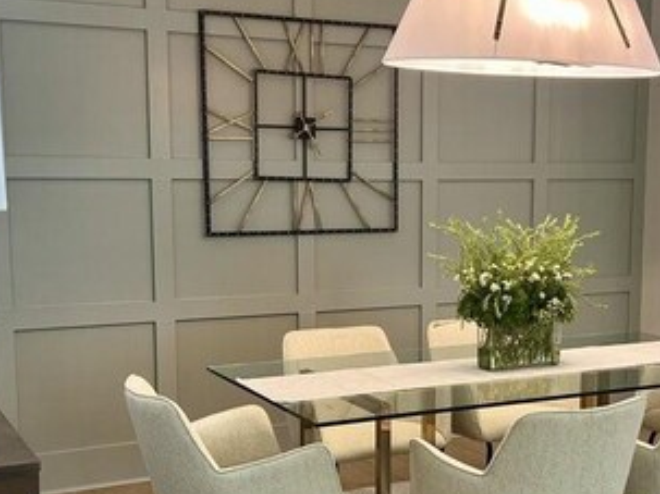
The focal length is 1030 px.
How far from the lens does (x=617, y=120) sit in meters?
5.70

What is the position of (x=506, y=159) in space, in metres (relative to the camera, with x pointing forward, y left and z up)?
(5.40, -0.93, 0.45)

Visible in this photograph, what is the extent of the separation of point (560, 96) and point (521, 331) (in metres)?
2.54

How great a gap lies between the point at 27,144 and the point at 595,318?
3.15 m

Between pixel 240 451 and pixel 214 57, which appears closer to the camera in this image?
pixel 240 451

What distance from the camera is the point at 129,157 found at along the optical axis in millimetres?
4531

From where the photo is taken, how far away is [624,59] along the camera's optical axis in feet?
9.50

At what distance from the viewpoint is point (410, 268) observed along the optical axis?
518 cm

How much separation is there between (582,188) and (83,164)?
8.85ft

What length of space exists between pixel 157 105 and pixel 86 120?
0.31m

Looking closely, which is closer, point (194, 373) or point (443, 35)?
point (443, 35)

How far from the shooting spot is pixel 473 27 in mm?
2815

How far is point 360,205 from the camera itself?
5032 mm

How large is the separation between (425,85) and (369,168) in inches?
20.4

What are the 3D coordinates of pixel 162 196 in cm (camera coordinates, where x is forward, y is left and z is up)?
(460, 73, 22)

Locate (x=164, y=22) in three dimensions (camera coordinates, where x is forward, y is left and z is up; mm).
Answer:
(4569, 709, 962)

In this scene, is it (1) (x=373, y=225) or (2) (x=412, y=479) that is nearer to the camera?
(2) (x=412, y=479)

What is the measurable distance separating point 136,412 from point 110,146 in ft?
6.52

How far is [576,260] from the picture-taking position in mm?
5645

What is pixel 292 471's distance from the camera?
9.05ft

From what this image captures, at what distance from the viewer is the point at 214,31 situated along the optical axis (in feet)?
15.3
